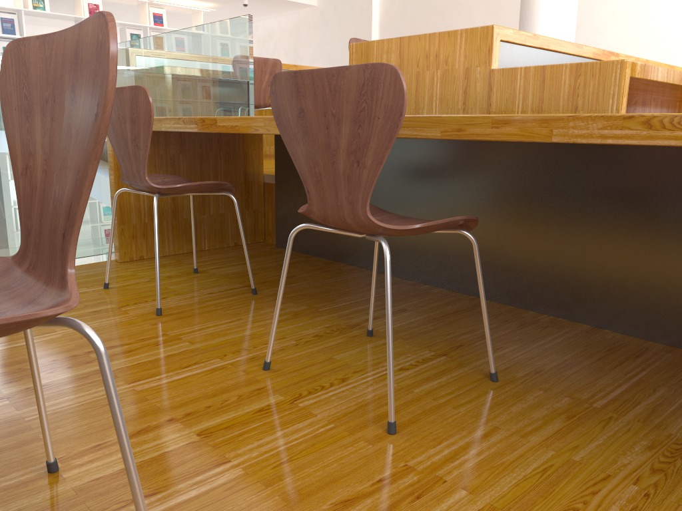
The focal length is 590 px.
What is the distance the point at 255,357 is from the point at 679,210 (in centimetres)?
118

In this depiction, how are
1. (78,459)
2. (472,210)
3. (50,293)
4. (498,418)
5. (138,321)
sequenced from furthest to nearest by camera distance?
(472,210), (138,321), (498,418), (78,459), (50,293)

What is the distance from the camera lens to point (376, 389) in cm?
134

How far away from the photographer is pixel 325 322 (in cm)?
179

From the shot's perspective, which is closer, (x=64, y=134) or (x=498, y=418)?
(x=64, y=134)

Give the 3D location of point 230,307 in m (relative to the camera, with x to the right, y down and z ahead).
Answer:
(-0.36, 0.17, 1.92)

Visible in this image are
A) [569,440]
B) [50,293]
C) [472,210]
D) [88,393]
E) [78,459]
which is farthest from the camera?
[472,210]

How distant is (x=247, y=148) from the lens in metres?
2.87

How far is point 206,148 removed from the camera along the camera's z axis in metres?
2.71

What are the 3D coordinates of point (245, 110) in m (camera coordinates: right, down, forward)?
(-0.48, -0.73, 2.96)

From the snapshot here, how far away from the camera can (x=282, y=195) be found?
2812mm

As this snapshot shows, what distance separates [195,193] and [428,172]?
84 centimetres

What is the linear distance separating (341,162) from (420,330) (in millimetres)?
731

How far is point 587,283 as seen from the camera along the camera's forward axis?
1777 millimetres

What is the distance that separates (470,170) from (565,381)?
2.85 feet

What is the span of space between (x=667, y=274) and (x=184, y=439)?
132 centimetres

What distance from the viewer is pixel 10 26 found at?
7204mm

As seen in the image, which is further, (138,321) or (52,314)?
(138,321)

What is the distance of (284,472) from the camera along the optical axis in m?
1.01

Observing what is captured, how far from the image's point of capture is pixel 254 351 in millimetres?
1550

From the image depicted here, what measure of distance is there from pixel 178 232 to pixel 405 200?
1079mm

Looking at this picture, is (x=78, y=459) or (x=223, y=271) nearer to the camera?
(x=78, y=459)

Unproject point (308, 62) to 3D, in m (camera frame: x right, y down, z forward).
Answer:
(-0.51, -2.97, 9.05)
